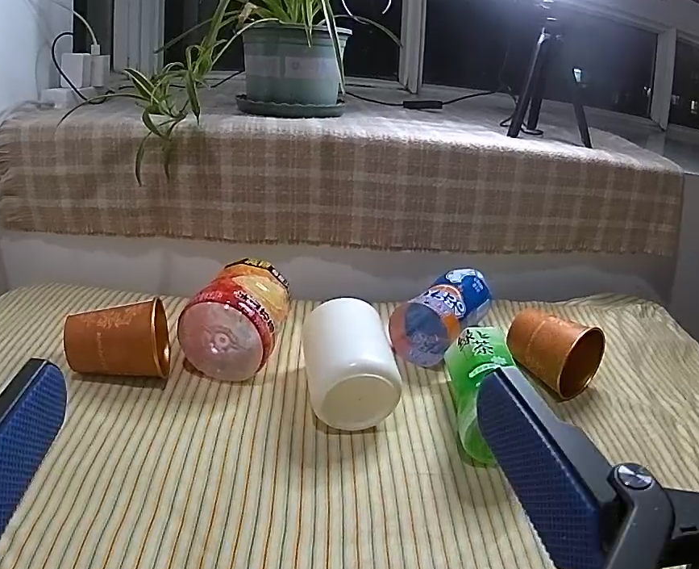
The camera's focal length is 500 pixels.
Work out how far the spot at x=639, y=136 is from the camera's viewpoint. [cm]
About 132.8 cm.
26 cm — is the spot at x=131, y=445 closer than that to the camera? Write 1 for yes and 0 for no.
0
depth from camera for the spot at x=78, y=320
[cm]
Around 36.8 cm.
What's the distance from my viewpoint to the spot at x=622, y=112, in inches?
Approximately 52.9 in.
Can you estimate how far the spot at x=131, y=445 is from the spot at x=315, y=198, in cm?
Straight line: 31.9 cm.
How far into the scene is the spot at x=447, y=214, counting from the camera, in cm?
Somewhere near 55.5 cm.
